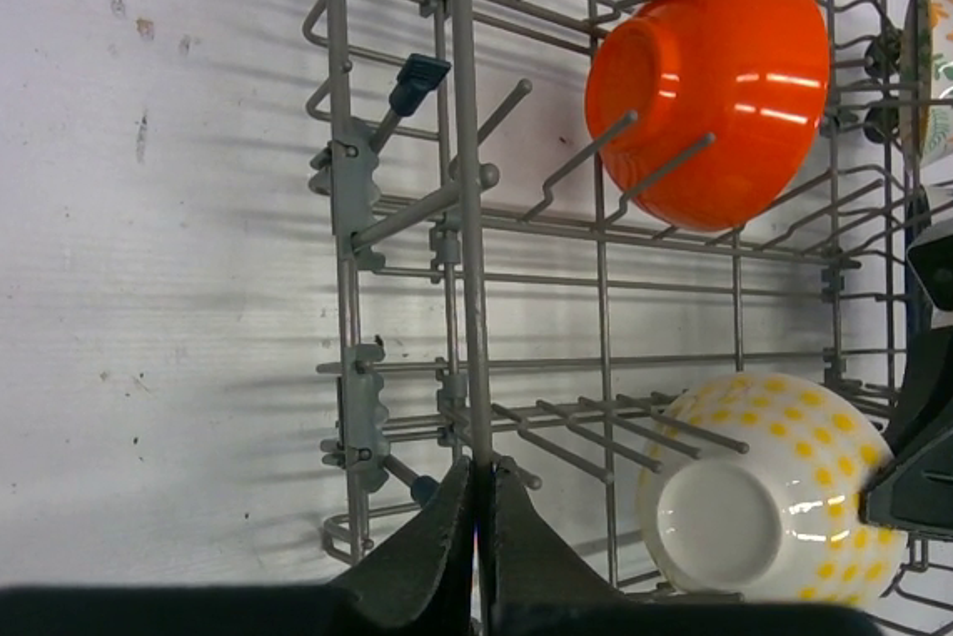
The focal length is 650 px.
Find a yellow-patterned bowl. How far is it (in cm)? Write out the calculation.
Pixel: (761, 524)
Endpoints: (640, 480), (857, 491)
Size in the image = √((857 − 640)² + (491 − 480)²) = 217 px
Actual size ≈ 8.7 cm
Depth = focal length × actual size ÷ size in the image = 650 × 8.7 ÷ 217 = 26.1 cm
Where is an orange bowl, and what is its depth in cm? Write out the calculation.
Pixel: (728, 62)
Endpoints: (586, 109), (823, 109)
Size in the image = 823 − 586 = 237 px
Actual size ≈ 9.5 cm
Depth = focal length × actual size ÷ size in the image = 650 × 9.5 ÷ 237 = 26.1 cm
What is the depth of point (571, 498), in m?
0.36
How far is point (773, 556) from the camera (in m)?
0.25
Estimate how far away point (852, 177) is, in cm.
46.1
